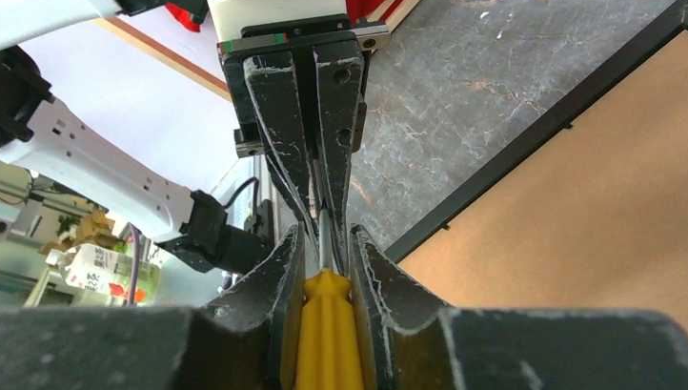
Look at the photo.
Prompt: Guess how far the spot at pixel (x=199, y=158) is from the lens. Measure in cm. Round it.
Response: 85 centimetres

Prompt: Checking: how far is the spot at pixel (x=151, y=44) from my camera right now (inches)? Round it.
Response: 21 inches

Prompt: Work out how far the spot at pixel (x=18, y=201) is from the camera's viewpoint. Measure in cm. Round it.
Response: 81 centimetres

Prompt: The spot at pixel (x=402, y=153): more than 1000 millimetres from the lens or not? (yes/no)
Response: No

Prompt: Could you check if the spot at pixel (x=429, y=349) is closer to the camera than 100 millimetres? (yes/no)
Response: Yes

